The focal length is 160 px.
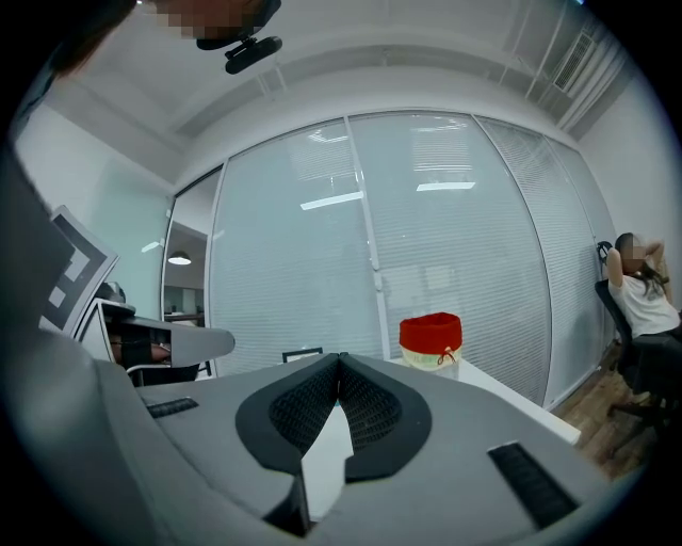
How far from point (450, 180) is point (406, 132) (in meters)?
0.462

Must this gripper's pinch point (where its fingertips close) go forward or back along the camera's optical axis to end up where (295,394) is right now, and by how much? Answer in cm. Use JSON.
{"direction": "back", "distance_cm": 4.5}

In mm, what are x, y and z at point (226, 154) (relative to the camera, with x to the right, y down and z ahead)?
(-1083, -1104, 1107)

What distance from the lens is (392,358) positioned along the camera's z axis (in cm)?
64.7

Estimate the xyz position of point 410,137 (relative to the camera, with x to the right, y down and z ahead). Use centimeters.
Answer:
(44.7, -88.2, 82.0)

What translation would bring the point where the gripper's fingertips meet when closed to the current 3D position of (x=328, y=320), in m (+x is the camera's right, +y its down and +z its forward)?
(-0.056, 0.172, 0.622)

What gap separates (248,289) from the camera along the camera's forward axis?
82.2 cm

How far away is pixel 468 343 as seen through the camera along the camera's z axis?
0.599m

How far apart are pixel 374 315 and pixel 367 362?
2.091ft

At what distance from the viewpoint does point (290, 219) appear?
33.42 inches

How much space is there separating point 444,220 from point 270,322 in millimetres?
1033

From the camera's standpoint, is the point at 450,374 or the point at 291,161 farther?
the point at 291,161

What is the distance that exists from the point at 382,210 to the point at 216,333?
809mm

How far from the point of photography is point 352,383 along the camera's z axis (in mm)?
83

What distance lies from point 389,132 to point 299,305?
1.213m

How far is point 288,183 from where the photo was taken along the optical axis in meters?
0.897

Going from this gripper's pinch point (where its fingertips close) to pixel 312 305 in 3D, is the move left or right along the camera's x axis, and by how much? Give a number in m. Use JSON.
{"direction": "left", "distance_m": 0.134}

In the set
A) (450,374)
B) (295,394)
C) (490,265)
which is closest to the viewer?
(295,394)

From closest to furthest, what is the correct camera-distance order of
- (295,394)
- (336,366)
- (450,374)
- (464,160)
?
(295,394)
(336,366)
(450,374)
(464,160)

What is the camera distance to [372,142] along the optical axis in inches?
33.61

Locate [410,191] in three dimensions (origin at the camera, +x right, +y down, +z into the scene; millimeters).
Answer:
(362, -426, 760)

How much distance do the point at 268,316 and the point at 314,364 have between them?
0.802 metres

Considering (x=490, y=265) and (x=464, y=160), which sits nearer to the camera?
(x=490, y=265)

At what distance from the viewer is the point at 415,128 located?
829 millimetres

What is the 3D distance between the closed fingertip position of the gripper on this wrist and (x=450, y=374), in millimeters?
386

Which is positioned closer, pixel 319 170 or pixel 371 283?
pixel 371 283

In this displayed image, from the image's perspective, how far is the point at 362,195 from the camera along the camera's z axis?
79.3cm
